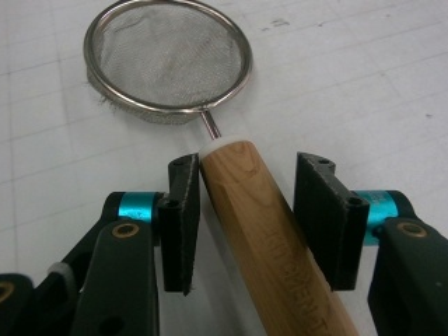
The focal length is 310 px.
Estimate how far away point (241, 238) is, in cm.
7.9
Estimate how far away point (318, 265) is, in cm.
7.6
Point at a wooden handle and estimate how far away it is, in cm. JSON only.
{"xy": [300, 308], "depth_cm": 6.9}
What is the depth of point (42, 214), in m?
0.112
